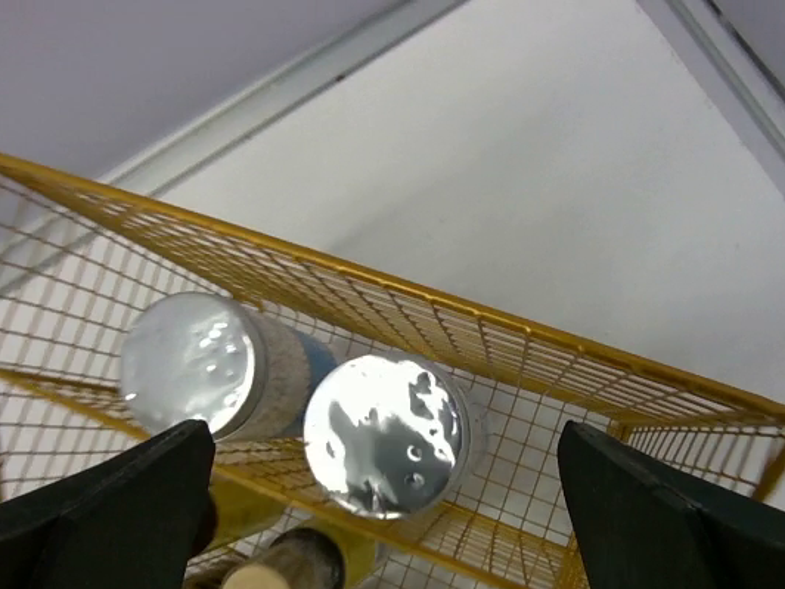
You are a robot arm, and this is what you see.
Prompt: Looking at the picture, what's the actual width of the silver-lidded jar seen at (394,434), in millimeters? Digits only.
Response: 57

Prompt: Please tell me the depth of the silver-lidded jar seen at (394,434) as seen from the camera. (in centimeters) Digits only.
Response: 19.4

